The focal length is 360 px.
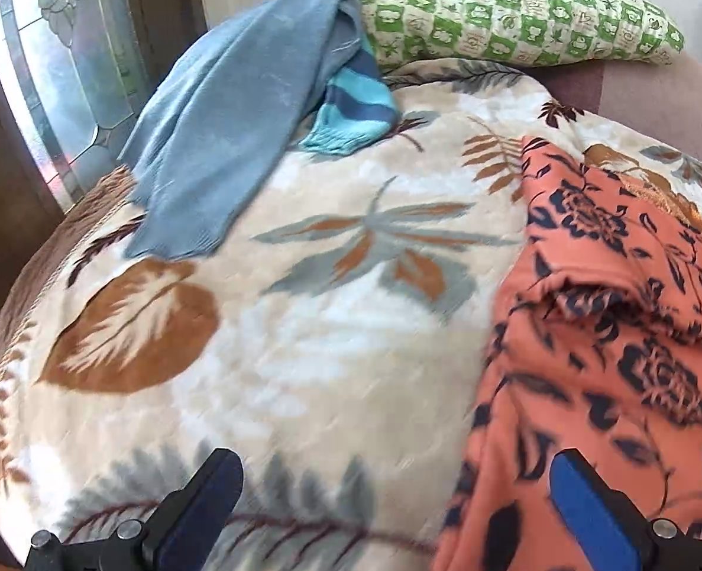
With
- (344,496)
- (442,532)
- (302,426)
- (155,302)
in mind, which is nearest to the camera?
(442,532)

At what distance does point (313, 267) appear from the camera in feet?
0.75

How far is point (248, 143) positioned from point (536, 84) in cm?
38.2

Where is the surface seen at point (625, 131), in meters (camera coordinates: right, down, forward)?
(0.385, -0.250, 0.388)

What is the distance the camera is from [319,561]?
116mm

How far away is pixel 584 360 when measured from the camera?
16.2 cm

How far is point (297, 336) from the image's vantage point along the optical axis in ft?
0.62

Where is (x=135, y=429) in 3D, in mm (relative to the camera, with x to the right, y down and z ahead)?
(-122, 72, 164)

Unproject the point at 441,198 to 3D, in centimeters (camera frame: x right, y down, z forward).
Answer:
(7.0, -7.1, 27.9)

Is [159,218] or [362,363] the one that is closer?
[362,363]

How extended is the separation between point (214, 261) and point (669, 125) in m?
0.68

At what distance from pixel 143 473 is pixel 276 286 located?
133 mm

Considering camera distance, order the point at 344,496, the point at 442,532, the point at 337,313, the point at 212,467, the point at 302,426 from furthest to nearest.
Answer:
the point at 337,313
the point at 302,426
the point at 344,496
the point at 442,532
the point at 212,467

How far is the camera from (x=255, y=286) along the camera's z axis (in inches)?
8.71

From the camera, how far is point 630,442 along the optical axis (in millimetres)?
116

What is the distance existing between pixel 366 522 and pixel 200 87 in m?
0.44

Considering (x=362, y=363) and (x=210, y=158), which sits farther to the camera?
(x=210, y=158)

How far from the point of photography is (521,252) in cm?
21.9

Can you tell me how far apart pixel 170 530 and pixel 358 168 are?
0.986 ft

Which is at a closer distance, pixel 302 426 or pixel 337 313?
pixel 302 426

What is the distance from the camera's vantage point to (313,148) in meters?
0.35

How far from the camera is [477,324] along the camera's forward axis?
0.600 ft

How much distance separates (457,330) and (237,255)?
0.16 m
